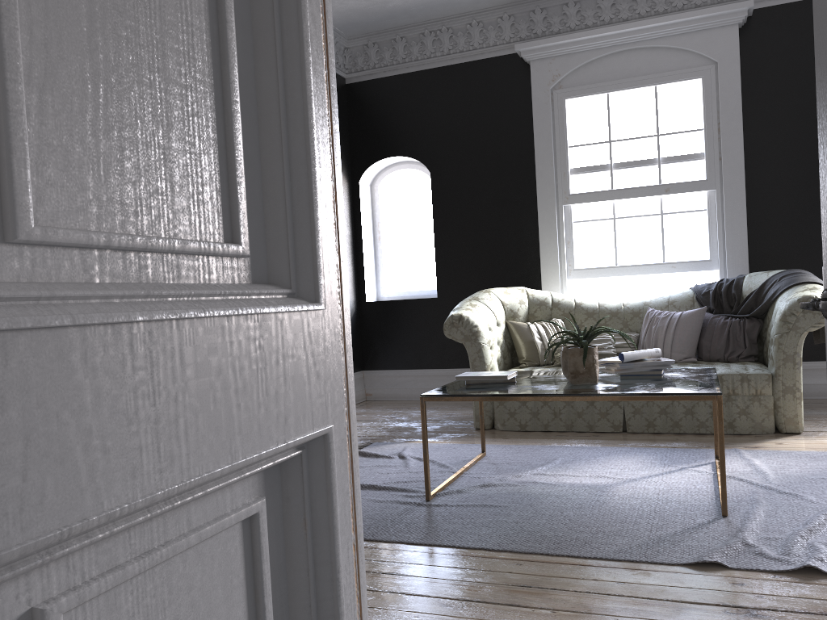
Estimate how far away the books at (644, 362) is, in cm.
408.5
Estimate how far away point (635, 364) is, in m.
4.08
